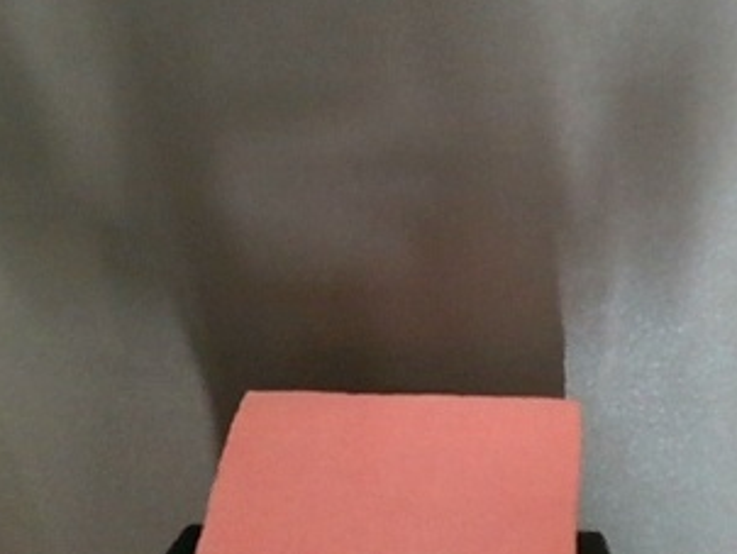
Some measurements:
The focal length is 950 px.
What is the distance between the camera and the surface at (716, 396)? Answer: 178 mm
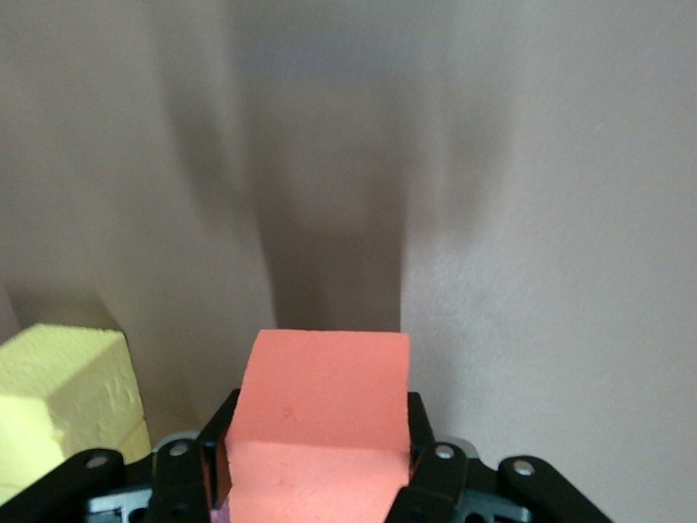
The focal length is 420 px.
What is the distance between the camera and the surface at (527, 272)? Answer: 193 mm
